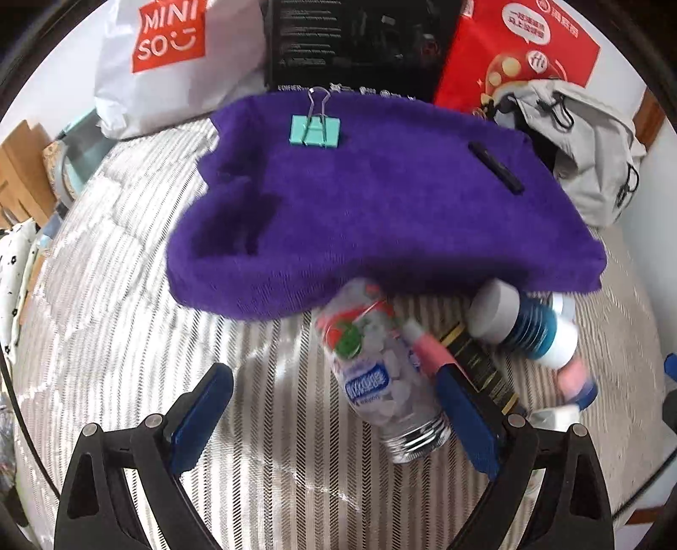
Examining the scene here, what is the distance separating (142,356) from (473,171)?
0.31 meters

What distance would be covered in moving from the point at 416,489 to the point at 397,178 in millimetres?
212

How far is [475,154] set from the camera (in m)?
0.23

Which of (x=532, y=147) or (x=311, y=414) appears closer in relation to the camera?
(x=311, y=414)

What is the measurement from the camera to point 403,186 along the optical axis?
7.29 inches

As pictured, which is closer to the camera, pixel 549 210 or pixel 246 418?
pixel 246 418

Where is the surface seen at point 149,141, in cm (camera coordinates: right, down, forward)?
(-22.4, -18.2, 21.3)

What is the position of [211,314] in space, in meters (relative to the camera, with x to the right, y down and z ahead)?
(-0.069, 0.012, 0.134)

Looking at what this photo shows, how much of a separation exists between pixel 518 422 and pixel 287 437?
0.326ft

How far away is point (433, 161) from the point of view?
0.21m

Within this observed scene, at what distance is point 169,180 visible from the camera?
0.18m

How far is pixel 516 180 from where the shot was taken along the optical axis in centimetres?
20.3

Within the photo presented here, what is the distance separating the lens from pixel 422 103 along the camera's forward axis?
0.699ft

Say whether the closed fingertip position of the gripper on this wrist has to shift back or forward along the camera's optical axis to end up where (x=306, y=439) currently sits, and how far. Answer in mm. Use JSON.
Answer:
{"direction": "back", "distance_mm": 20}

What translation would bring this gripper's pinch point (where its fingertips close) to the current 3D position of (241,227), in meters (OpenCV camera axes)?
(-0.052, -0.071, 0.006)

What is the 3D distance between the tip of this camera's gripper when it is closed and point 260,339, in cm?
4.0

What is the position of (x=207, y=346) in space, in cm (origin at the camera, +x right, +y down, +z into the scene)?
(-6.9, 2.9, 12.6)

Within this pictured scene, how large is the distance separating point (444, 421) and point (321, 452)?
0.193 feet

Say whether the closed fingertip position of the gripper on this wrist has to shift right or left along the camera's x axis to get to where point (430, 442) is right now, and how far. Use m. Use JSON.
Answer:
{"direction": "right", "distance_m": 0.039}

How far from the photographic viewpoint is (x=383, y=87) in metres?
0.24

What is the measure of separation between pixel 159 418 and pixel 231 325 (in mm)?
73

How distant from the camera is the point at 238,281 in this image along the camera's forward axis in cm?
10.8

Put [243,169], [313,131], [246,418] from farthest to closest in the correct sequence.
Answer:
1. [313,131]
2. [243,169]
3. [246,418]

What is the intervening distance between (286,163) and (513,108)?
31.0 centimetres

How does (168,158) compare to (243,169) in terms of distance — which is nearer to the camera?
(243,169)

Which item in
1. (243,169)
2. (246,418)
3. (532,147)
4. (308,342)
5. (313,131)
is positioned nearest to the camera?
(246,418)

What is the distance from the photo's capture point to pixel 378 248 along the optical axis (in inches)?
6.10
